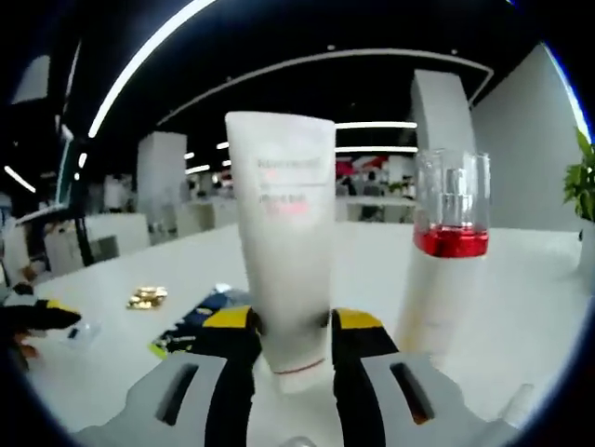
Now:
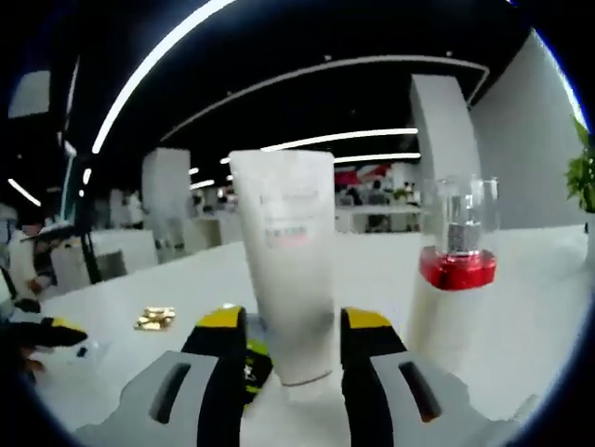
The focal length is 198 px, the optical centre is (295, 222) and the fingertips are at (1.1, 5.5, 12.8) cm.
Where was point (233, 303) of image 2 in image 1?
[226, 283]
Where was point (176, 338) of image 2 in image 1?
[167, 317]
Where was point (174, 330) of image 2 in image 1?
[165, 308]
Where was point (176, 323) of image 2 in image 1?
[167, 302]
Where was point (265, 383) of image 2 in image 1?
[255, 367]
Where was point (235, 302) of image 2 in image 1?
[228, 282]
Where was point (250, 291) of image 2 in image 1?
[243, 269]
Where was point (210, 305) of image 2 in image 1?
[202, 287]
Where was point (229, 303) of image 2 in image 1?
[221, 283]
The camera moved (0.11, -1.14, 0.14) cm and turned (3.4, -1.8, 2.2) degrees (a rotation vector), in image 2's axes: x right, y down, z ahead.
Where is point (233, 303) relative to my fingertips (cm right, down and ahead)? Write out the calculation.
In image 1: (226, 283)
Lens distortion: small
With the camera's turn undone = (226, 283) rotated by (-3.4, 1.8, -2.2) degrees = (234, 298)
Shift in y = 298 − 303 = -5 px, too small to triangulate
Estimated depth ≈ 31.6 cm
Right of the camera ≈ -10.8 cm
Down from the camera ≈ 14.1 cm
From the fingertips = (right, down, depth) − fingertips = (-10.8, 14.1, 31.6) − (1.1, 5.5, 12.8) = (-11.9, 8.6, 18.8) cm
Between the fingers? no
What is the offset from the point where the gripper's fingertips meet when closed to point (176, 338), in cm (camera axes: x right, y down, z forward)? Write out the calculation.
In image 1: (167, 317)
Lens distortion: too large to triangulate
Estimated depth ≈ 20.0 cm
Right of the camera ≈ -16.3 cm
Down from the camera ≈ 15.8 cm
From the fingertips = (right, down, depth) − fingertips = (-16.3, 15.8, 20.0) − (1.1, 5.5, 12.8) = (-17.4, 10.3, 7.2) cm
Between the fingers? no
